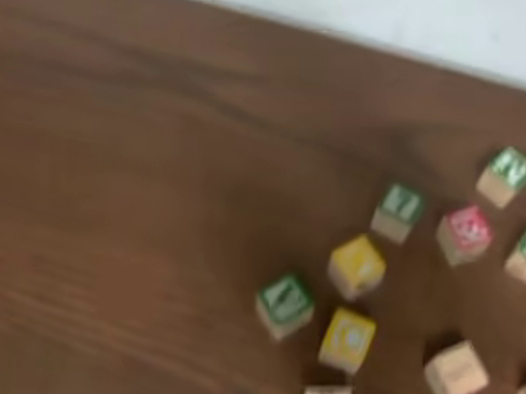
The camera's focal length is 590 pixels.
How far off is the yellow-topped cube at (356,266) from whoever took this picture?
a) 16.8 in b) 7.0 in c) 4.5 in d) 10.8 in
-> a
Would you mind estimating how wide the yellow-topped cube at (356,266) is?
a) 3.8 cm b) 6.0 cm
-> a
